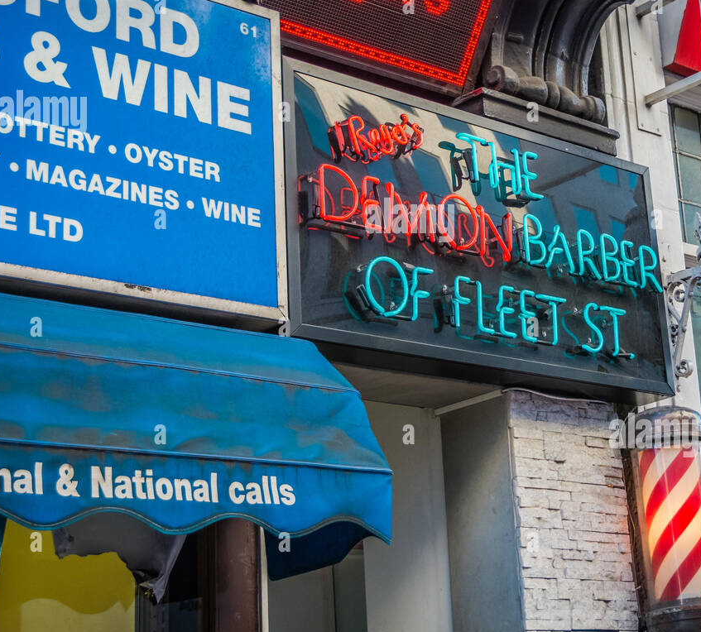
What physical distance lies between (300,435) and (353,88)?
2253mm

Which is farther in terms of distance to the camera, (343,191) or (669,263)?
(669,263)

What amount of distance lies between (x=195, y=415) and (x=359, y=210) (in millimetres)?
1837

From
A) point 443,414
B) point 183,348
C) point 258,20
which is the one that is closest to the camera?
point 183,348

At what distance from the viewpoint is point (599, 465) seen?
764cm

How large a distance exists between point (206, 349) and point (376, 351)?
127 cm

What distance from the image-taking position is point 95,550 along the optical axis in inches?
231

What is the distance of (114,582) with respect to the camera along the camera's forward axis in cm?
627

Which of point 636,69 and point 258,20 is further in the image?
point 636,69

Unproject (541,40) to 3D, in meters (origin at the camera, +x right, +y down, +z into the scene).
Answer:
(1.23, -1.78, 8.22)

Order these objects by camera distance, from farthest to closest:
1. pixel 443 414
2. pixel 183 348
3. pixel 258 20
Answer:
1. pixel 443 414
2. pixel 258 20
3. pixel 183 348

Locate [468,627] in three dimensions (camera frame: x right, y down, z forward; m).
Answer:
(0.67, 1.77, 7.37)

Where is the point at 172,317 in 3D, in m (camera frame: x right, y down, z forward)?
(-0.82, 0.00, 6.02)

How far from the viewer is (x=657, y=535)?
24.3 ft

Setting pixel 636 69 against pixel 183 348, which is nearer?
pixel 183 348

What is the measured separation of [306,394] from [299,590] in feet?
12.7

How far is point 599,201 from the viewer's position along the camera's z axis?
7922mm

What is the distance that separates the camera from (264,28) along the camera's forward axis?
6636 millimetres

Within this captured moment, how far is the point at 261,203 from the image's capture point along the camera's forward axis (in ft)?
20.7

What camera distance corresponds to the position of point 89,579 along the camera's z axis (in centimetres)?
622

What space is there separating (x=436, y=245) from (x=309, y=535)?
1.79 meters

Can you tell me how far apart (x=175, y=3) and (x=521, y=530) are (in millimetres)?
3379

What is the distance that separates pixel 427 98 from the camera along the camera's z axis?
7.92m
